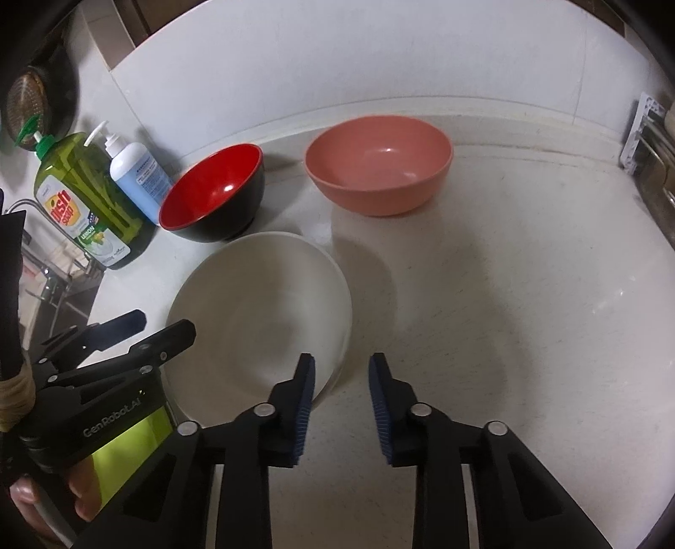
[request] camera to the surface at (374, 180) distance pls
Reply in plain English.
[reply] Looks like 235 mm.
[request] distance from camera to the white bowl near (262, 312)? Reply in plain English.
[reply] It's roughly 200 mm from the lens.
[request] Verify: the surface at (204, 164) has smaller depth from the camera than the counter near (527, 295). Return a boolean.
[reply] False
[request] What is the distance between the camera and the surface at (403, 194)? Reply in plain English.
[reply] I'd say 174 mm.
